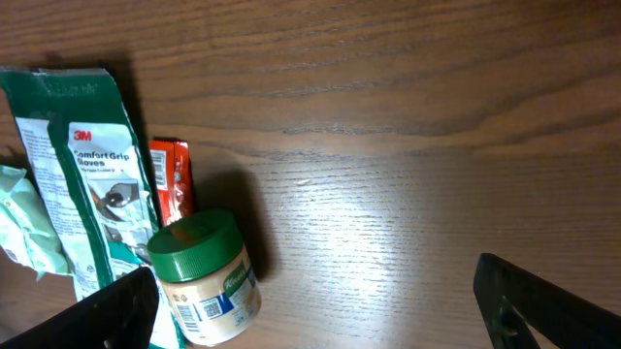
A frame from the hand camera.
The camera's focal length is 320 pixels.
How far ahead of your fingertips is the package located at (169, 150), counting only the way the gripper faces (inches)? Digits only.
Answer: 6.5
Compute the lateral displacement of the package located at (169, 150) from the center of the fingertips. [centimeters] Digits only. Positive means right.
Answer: -11.2
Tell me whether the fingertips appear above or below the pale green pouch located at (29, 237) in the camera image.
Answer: Below
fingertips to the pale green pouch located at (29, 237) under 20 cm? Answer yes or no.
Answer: No
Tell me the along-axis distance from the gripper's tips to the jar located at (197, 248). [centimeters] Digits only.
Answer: 9.9
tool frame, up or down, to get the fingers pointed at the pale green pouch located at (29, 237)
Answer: down
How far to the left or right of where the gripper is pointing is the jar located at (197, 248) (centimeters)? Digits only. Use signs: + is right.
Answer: -7.5
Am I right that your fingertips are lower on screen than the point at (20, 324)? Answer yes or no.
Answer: No
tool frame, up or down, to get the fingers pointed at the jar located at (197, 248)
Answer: down
